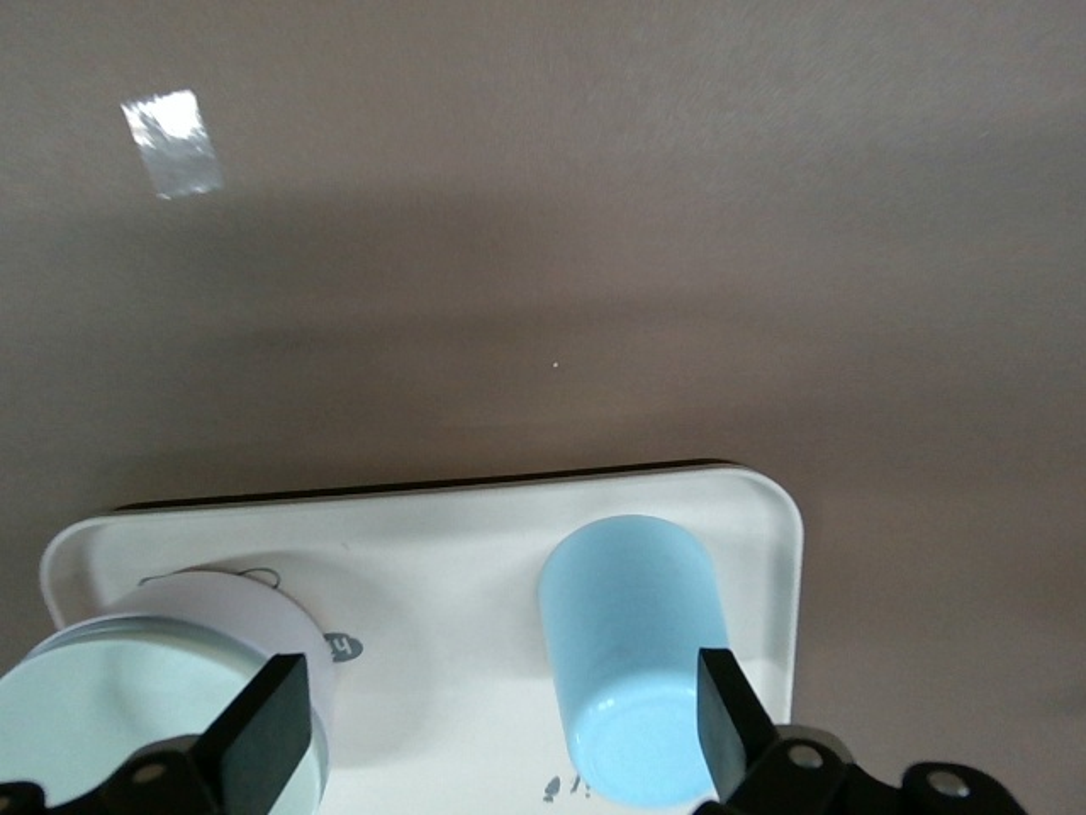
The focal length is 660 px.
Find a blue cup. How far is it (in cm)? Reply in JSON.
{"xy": [638, 654], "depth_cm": 21.2}
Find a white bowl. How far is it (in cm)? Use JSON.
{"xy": [170, 680], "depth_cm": 22.4}
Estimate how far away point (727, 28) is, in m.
0.212
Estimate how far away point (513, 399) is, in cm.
25.5
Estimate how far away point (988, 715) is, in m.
0.317
